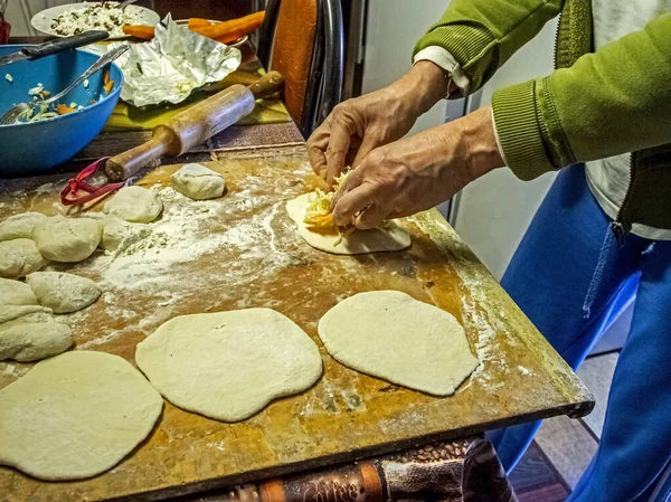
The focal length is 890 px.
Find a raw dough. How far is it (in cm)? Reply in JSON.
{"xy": [229, 360], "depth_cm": 90.4}
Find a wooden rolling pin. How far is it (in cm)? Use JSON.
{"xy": [195, 125], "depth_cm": 122.0}
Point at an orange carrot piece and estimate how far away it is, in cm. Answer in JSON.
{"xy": [233, 25], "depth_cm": 156.4}
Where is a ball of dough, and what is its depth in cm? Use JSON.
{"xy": [63, 291], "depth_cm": 94.2}
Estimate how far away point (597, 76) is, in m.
0.888
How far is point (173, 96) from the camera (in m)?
1.355
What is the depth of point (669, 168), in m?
0.959
